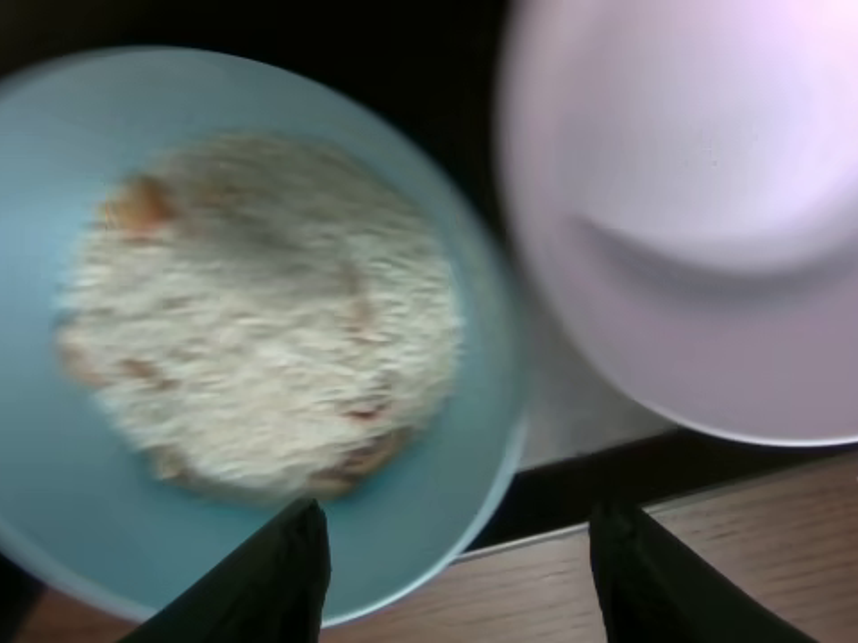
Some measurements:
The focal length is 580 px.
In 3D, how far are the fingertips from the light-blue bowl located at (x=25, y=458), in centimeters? 9.6 centimetres
